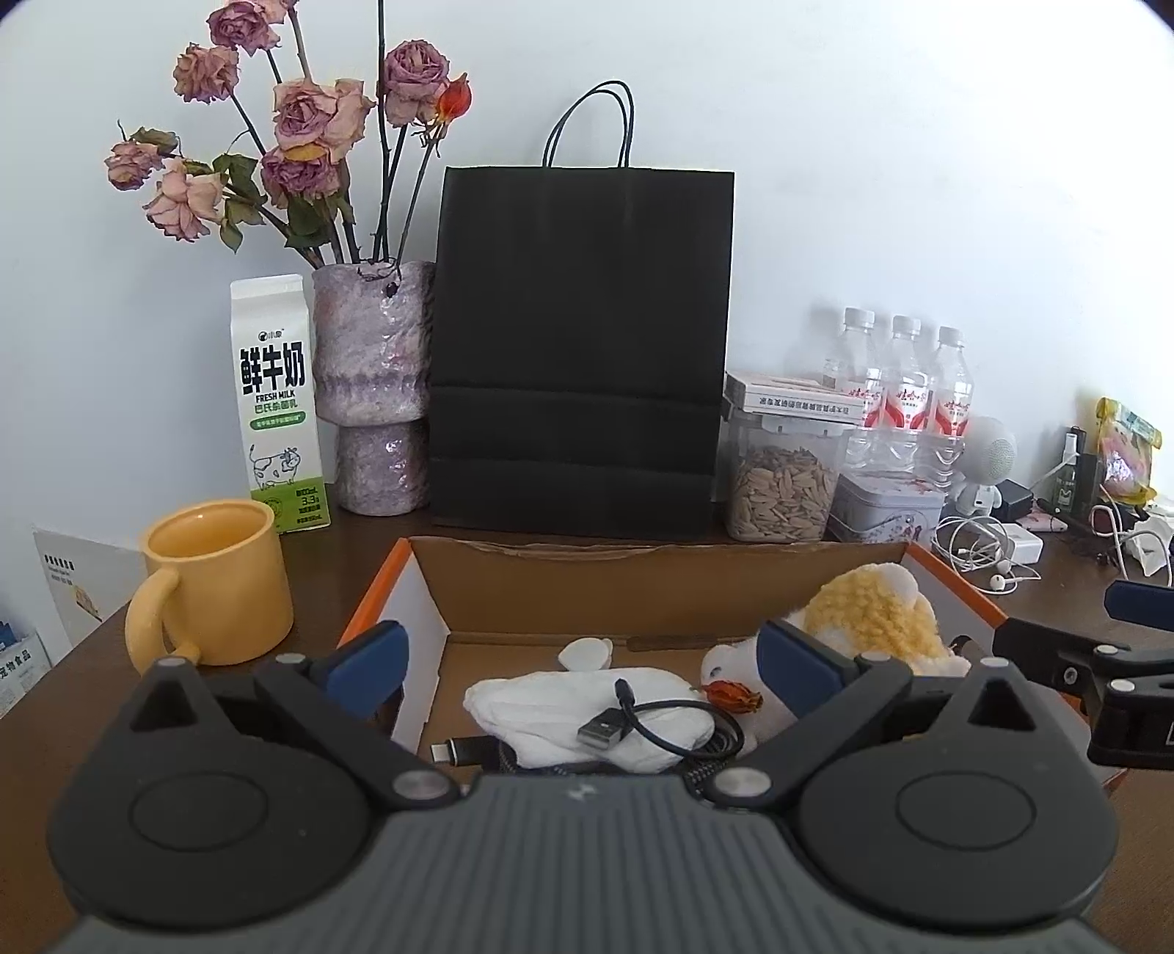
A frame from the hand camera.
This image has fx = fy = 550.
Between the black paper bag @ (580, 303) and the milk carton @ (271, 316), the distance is 268 millimetres.
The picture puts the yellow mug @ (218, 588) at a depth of 260 millimetres.
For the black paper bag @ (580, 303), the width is 250 millimetres.
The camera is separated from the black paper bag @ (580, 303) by 440 millimetres.
